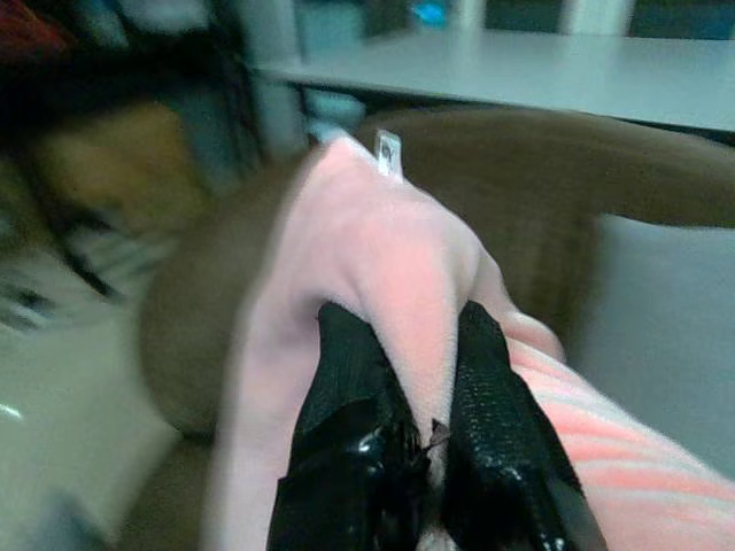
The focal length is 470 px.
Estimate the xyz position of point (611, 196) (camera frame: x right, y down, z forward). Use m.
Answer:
(0.261, -0.081, 0.497)

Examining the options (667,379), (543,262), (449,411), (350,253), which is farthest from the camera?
(543,262)

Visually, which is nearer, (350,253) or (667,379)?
(350,253)

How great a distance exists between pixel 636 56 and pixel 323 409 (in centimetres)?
104.1

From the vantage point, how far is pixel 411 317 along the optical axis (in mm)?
68

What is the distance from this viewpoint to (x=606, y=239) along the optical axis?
482 millimetres

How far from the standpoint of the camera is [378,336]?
0.069 meters

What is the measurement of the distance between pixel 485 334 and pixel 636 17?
1277mm

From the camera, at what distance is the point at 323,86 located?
0.841 metres

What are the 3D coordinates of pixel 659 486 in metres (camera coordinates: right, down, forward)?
(0.056, 0.041, 0.089)

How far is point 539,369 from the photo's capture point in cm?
11.6

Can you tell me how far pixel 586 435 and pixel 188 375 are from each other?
0.516 meters

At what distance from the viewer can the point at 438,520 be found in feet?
0.205

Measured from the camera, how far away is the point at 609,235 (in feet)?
1.552

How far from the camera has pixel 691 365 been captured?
12.93 inches

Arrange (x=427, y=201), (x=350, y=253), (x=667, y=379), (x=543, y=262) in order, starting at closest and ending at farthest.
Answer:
1. (x=350, y=253)
2. (x=427, y=201)
3. (x=667, y=379)
4. (x=543, y=262)

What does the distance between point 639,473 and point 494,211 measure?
0.477 metres

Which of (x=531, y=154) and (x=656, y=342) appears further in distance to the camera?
(x=531, y=154)

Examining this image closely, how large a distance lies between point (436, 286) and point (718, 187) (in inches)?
20.48

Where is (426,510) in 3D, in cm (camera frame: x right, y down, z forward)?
(0.8, 3.1, 6.1)

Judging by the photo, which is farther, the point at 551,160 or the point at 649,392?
the point at 551,160

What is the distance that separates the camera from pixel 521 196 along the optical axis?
1.756 feet

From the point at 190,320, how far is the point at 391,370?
1.674 feet
